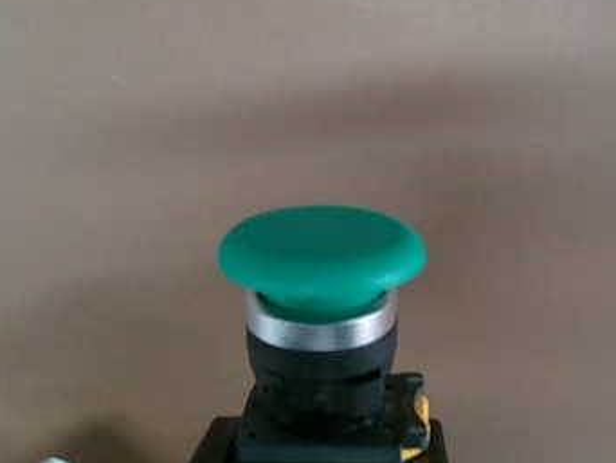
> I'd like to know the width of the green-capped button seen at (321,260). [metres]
0.037 metres
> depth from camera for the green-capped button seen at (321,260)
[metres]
0.122 metres
